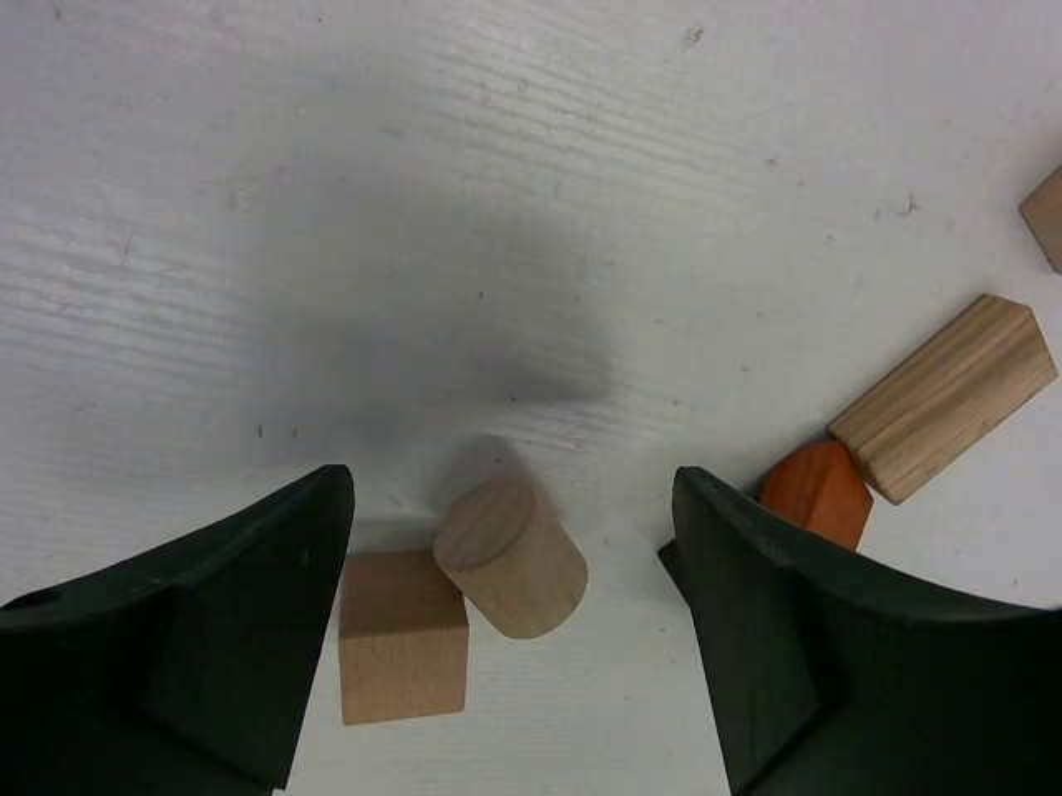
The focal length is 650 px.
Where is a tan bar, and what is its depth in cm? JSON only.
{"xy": [943, 395], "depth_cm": 17.8}
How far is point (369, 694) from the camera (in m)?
0.156
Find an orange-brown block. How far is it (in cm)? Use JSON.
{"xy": [817, 493], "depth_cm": 17.9}
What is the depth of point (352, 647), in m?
0.148
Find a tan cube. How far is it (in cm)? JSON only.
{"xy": [399, 635], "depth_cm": 15.0}
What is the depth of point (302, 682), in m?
0.119
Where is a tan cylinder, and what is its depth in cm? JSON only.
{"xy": [516, 554], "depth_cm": 15.0}
